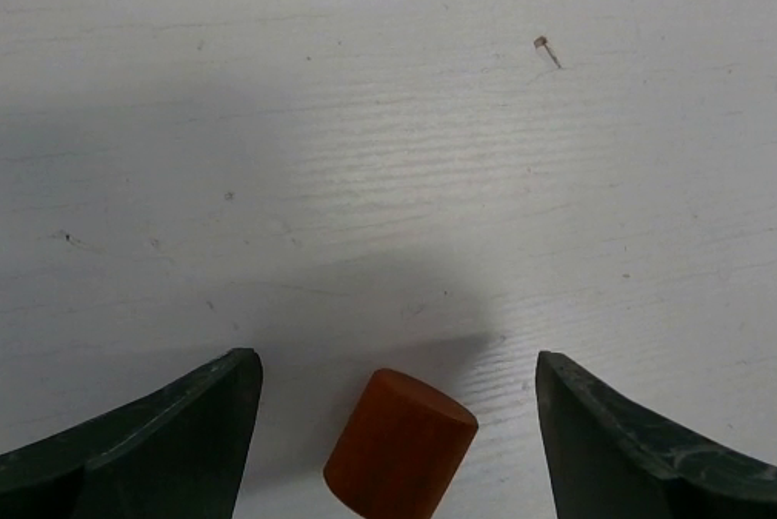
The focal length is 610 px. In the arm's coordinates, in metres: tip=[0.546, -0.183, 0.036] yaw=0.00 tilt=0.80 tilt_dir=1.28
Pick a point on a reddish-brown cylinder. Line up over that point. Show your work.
Reddish-brown cylinder: at (402, 445)
Where the gripper would land: (384, 354)
Gap right in the image ≈ 0.000 m
Gap up in the image ≈ -0.017 m
Image right, in the arm's axes = (cos(yaw), sin(yaw)) = (cos(0.00), sin(0.00)) = (1.000, 0.000)
Image up, in the arm's axes = (-sin(yaw), cos(yaw)) = (0.000, 1.000)
Move = gap right × image right + gap up × image up = 0.000 × (1.000, 0.000) + (-0.017) × (0.000, 1.000) = (0.000, -0.017) m
Goal = tip + move = (0.546, -0.183) + (0.000, -0.017) = (0.546, -0.200) m
Distance to move = √(0.000² + (-0.017)²) = 0.017 m
Lined up to begin with (within 0.02 m)? 0.017 < 0.02, so yes
